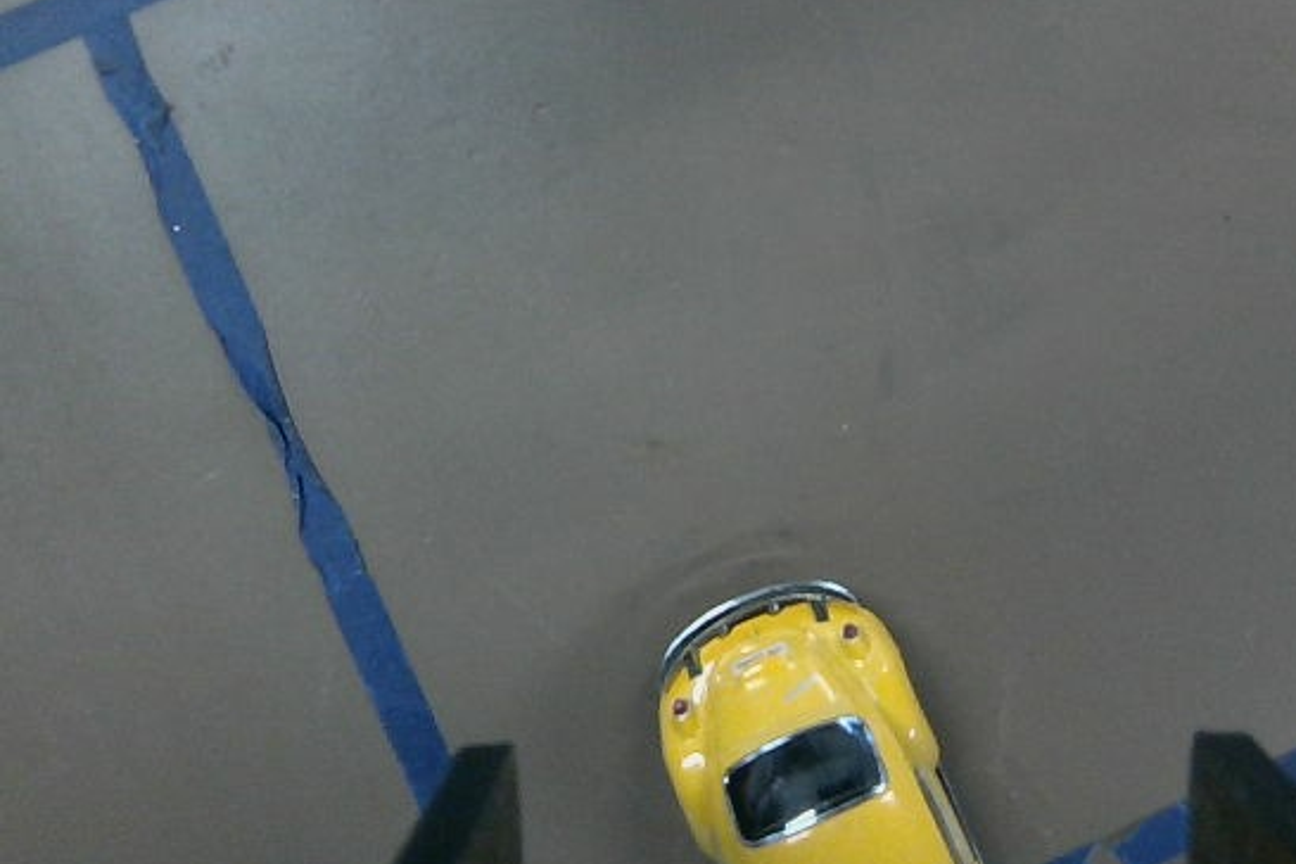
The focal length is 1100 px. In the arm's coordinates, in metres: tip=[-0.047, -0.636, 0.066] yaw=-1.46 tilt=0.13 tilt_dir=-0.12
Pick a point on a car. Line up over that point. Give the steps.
Car: at (798, 746)
Going straight down, the gripper lands at: (829, 710)
Gap right in the picture ≈ -0.006 m
Gap up in the picture ≈ -0.005 m
Picture right, in the arm's axes = (cos(yaw), sin(yaw)) = (cos(-1.46), sin(-1.46)) = (0.111, -0.994)
Picture up, in the arm's axes = (-sin(yaw), cos(yaw)) = (0.994, 0.111)
Move = gap right * picture right + gap up * picture up = -0.006 * (0.111, -0.994) + (-0.005) * (0.994, 0.111) = (-0.006, 0.005) m
Goal = tip + move = (-0.047, -0.636) + (-0.006, 0.005) = (-0.053, -0.631) m
Distance to move = sqrt((-0.006)^2 + 0.005^2) = 0.008 m
Already lined up (within 0.02 m)? 0.008 < 0.02, so yes
